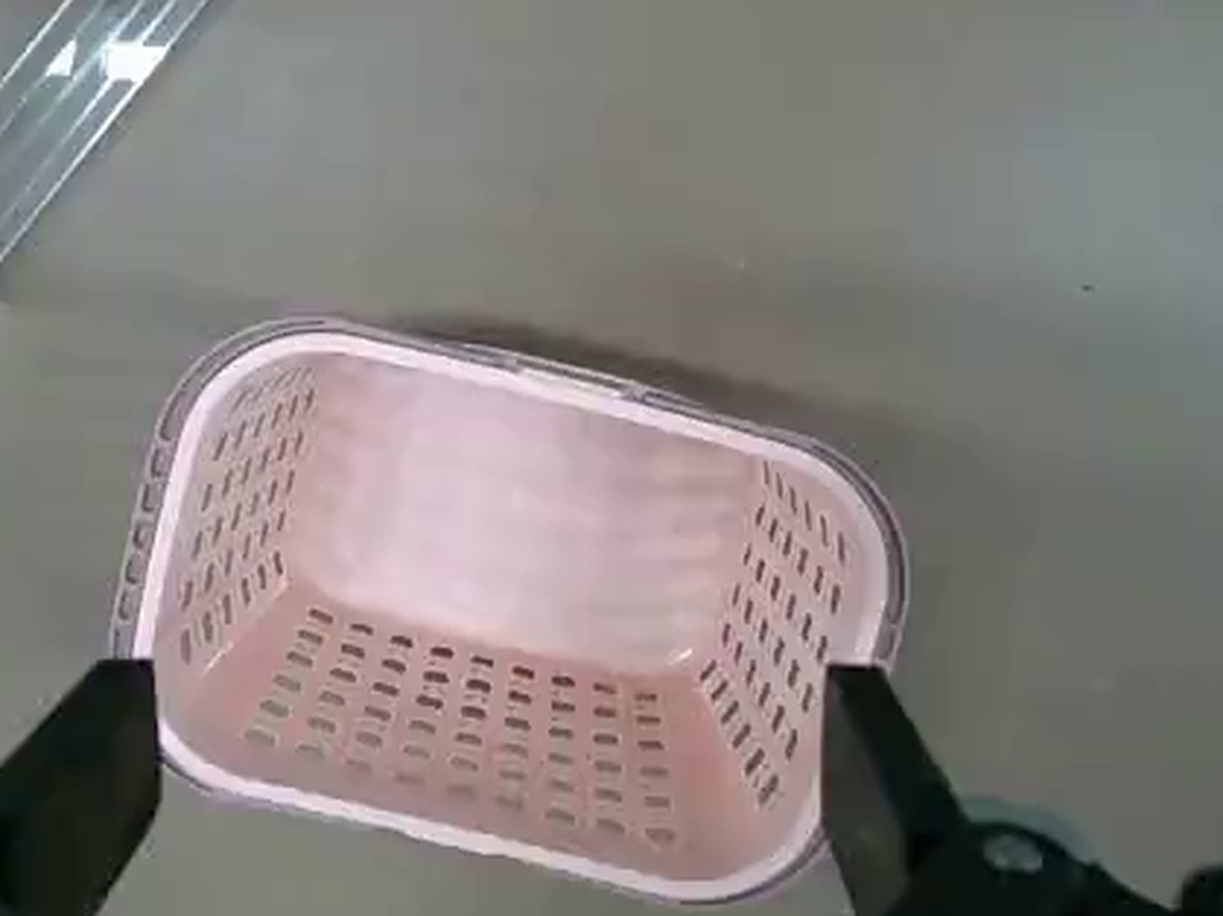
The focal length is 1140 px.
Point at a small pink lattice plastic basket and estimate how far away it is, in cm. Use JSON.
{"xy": [483, 602], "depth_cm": 61.0}
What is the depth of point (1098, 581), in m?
0.621
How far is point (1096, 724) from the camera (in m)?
0.630
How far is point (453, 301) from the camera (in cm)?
60.5
